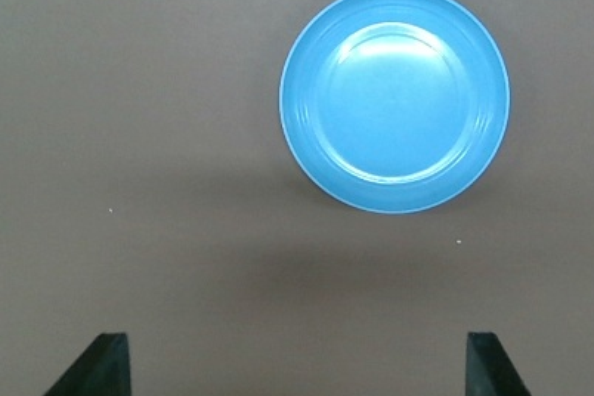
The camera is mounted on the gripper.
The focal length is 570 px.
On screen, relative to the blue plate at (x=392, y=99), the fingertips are lower.
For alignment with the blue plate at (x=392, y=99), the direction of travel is right.
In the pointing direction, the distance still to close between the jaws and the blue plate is 35.4 cm.
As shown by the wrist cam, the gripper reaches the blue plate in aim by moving up.
